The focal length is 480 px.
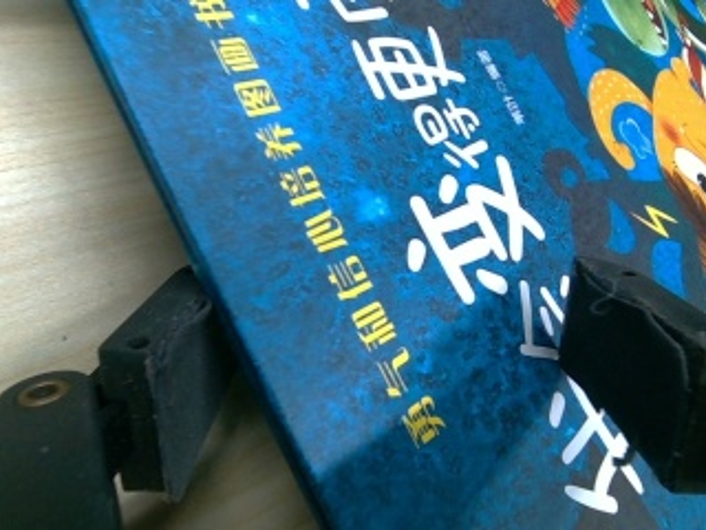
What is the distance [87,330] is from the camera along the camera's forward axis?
0.097 m

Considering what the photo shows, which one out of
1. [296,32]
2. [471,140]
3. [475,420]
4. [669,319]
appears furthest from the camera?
[471,140]

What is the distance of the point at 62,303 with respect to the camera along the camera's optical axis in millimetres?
96

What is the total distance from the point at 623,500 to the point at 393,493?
74mm

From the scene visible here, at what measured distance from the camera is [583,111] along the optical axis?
0.205 m

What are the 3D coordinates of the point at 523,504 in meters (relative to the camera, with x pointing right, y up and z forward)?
(0.035, -0.049, 0.097)

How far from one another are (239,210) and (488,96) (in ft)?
0.403

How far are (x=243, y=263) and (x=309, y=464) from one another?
0.036m

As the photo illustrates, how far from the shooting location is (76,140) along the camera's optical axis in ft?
0.356

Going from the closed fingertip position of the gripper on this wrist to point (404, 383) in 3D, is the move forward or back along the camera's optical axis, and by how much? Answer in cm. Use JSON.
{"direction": "back", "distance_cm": 1.9}

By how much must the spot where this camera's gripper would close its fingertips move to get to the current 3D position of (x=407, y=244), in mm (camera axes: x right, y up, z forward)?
(1, 12, 0)

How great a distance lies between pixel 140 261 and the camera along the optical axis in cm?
10.6

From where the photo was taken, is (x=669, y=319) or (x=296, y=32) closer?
(x=669, y=319)

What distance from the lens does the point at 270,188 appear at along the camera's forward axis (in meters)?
0.094

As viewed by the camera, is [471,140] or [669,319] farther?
[471,140]

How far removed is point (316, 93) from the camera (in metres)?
0.119

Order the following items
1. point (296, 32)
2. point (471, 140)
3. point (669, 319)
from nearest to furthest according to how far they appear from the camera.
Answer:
1. point (669, 319)
2. point (296, 32)
3. point (471, 140)

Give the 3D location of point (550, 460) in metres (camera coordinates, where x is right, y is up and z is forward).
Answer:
(0.045, -0.045, 0.109)

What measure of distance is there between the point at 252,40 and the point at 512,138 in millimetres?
101

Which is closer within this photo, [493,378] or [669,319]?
[669,319]

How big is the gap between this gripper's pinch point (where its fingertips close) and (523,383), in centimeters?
3.7

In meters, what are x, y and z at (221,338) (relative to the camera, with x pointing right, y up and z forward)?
(-0.023, -0.013, 0.084)

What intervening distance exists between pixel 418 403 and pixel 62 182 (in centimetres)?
8.9

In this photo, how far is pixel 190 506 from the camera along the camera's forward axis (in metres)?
0.087

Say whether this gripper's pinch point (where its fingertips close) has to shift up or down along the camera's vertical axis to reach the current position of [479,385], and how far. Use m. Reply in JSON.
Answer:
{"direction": "down", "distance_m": 0.020}

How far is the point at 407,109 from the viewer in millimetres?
145

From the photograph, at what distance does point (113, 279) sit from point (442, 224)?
80 mm
